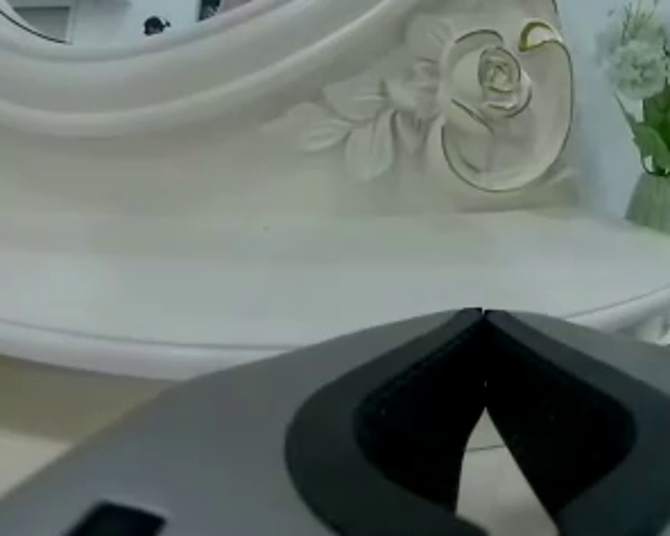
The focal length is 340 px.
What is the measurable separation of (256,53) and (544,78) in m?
0.196

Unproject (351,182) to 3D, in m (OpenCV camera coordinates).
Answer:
(0.009, -0.052, 0.214)

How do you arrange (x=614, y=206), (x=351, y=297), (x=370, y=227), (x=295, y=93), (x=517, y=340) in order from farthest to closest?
(x=614, y=206)
(x=370, y=227)
(x=295, y=93)
(x=351, y=297)
(x=517, y=340)

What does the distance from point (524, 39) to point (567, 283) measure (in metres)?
0.174

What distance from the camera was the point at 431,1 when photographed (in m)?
0.161

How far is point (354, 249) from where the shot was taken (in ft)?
0.609

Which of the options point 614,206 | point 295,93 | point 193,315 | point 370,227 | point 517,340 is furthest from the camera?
point 614,206

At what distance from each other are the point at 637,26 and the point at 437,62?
15.4cm

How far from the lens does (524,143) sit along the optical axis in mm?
210

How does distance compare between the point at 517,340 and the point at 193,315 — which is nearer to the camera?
the point at 517,340

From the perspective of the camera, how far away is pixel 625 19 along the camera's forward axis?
0.136 m

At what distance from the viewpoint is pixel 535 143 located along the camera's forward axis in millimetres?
209

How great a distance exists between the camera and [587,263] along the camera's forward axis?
0.148 meters

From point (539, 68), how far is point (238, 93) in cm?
20.3

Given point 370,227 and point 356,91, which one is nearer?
point 356,91

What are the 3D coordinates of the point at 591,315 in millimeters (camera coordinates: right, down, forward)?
(95, 26, 113)

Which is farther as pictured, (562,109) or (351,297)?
(562,109)

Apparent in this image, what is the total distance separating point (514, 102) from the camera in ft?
0.576

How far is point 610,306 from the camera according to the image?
11.4cm

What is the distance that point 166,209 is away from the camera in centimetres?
21.0

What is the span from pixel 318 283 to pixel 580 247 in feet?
0.478

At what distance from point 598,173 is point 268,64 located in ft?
1.110

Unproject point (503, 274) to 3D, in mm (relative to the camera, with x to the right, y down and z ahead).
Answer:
(76, 7, 150)
